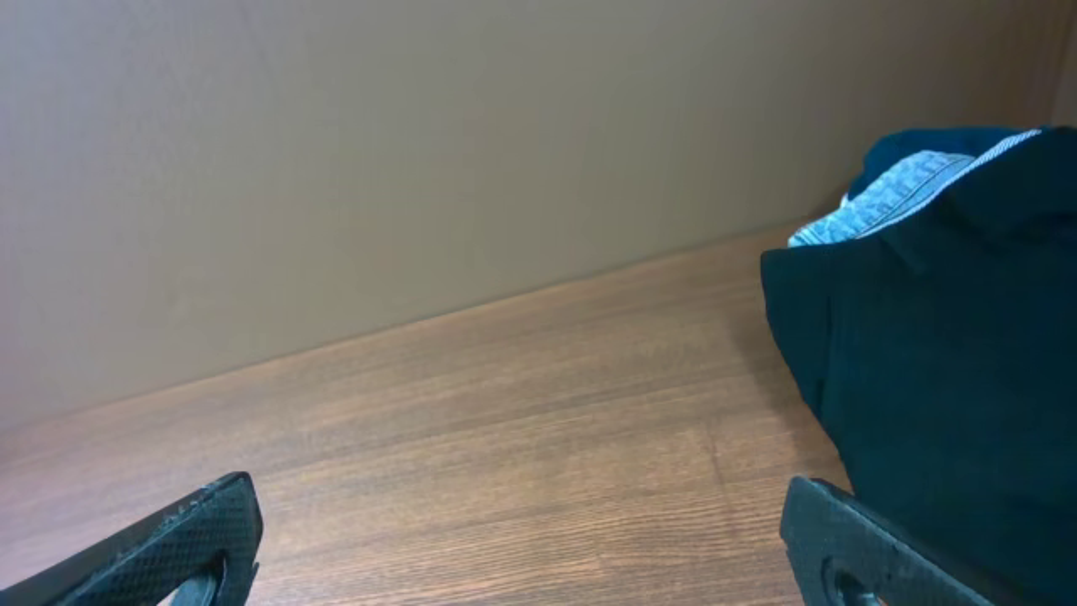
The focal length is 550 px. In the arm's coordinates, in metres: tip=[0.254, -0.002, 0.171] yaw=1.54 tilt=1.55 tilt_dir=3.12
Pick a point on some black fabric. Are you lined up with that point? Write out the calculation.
Black fabric: pixel (921, 313)
Spot straight below the gripper: below the picture
Offset right in the picture ≈ 0.207 m
Offset up in the picture ≈ 0.231 m
Picture right, in the arm's axes = (cos(yaw), sin(yaw)) = (cos(1.54), sin(1.54)) = (0.031, 1.000)
Picture up, in the arm's axes = (-sin(yaw), cos(yaw)) = (-1.000, 0.031)
Move = offset right * picture right + offset up * picture up = 0.207 * (0.031, 1.000) + 0.231 * (-1.000, 0.031) = (-0.225, 0.214) m
Goal = tip + move = (0.254, -0.002) + (-0.225, 0.214) = (0.029, 0.212) m
Length of the move = sqrt((-0.225)^2 + 0.214^2) = 0.311 m
Lined up (within 0.02 m)? 0.311 >= 0.02, so no
